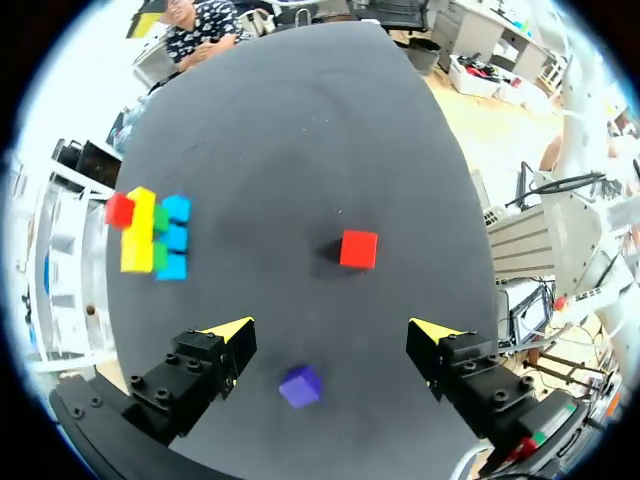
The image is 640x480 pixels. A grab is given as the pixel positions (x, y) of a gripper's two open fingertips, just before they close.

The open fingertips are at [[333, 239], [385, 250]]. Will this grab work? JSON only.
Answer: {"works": true}

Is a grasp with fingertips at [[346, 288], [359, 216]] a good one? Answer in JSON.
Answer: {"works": true}

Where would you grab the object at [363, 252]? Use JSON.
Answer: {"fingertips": [[331, 248], [383, 256]]}

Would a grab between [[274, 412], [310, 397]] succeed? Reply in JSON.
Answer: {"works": false, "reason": "finger_hits_object"}

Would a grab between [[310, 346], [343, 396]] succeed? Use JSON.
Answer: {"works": false, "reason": "slips"}

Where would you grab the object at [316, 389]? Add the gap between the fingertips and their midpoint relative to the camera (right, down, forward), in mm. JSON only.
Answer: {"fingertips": [[280, 364], [319, 402]], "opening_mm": 62, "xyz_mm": [-32, 149, 187]}

